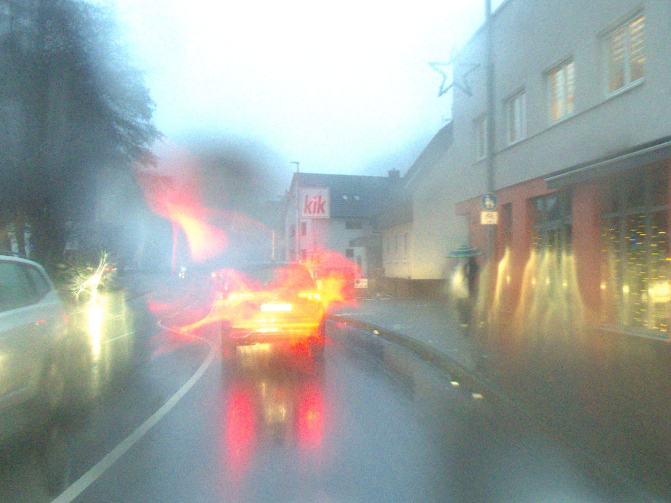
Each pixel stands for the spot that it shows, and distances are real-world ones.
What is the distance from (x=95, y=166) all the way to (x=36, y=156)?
14.0ft

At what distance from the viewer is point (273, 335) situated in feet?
40.9

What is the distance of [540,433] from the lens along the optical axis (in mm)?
6556

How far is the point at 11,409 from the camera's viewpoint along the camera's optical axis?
686cm

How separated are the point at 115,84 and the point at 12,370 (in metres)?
36.1

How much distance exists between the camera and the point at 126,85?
135 ft

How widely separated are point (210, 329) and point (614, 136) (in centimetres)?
825

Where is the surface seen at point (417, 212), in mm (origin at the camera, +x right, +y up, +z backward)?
(3772, 1712, -34542)

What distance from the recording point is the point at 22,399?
722 centimetres

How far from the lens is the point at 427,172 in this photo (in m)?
34.7

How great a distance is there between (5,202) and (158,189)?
11.5 metres

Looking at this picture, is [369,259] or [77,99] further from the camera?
[369,259]

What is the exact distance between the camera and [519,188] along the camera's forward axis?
64.5 ft

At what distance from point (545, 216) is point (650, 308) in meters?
5.41

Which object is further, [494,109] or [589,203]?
[494,109]

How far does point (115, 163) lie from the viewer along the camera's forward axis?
39.4 m

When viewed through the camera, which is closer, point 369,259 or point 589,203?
point 589,203

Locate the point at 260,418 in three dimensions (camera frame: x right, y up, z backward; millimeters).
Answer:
(-1216, -2582, -12361)

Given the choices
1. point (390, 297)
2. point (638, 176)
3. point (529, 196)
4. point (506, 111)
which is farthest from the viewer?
point (390, 297)

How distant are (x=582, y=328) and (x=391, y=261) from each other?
82.1ft

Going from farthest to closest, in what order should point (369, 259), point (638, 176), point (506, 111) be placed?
point (369, 259) → point (506, 111) → point (638, 176)

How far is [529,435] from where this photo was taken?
21.9 feet

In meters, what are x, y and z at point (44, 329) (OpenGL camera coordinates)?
(-2.88, -0.74, -7.73)
